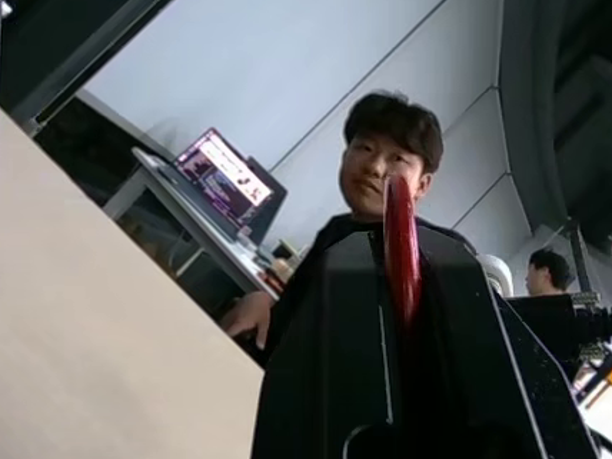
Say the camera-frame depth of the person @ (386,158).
1088 mm
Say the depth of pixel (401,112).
1101 mm
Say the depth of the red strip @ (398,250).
73 mm
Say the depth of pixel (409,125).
1092 mm
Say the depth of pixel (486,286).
70 mm
